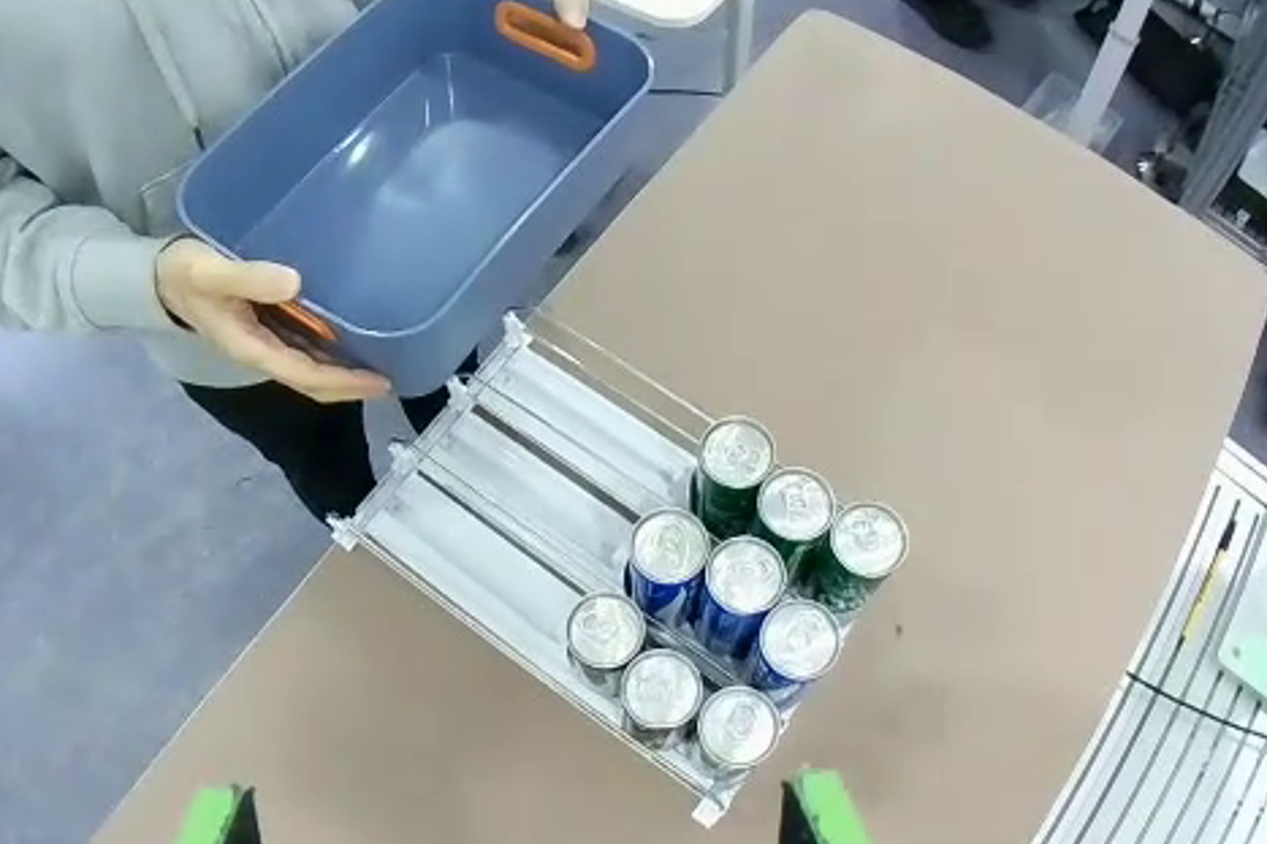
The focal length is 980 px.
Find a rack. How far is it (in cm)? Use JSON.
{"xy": [508, 506], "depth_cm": 78.8}
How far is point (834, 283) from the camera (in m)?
0.83
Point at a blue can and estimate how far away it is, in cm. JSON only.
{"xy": [744, 573], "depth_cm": 60.7}
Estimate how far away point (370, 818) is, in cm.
71.4
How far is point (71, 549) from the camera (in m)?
1.82
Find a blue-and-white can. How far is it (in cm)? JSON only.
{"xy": [798, 647], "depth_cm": 58.5}
